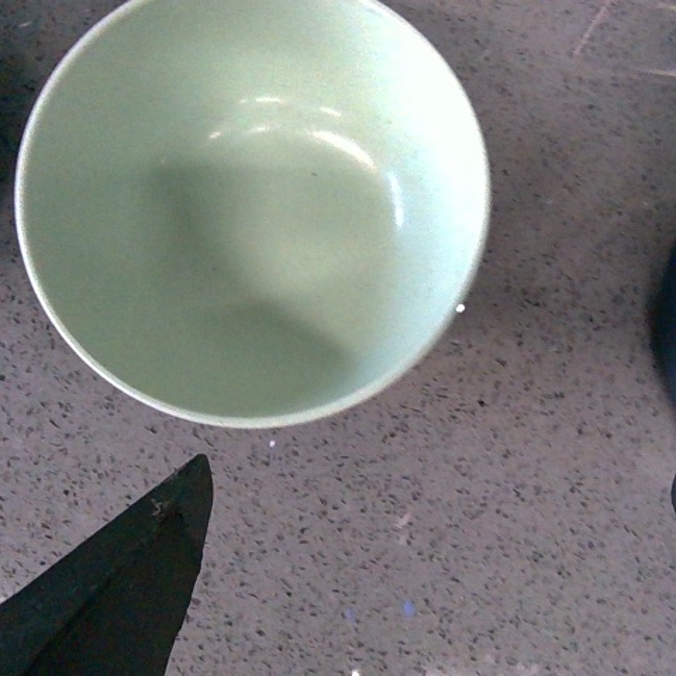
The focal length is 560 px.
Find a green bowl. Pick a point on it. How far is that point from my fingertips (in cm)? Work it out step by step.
Where the fingertips would meet: at (427, 470), depth ≈ 10.0 cm
Green bowl: at (252, 176), depth ≈ 21.2 cm
Ahead = object depth − fingertip depth = 21.2 − 10.0 = 11.2 cm
Right of the fingertips ≈ -5.7 cm
Down from the fingertips ≈ -8.6 cm
Total distance = √(ahead² + right² + down²) = √(11.2² + (-5.7)² + (-8.6)²) = 15.2 cm
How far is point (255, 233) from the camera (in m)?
0.213
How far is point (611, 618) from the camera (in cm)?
20.8
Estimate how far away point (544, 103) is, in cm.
22.1
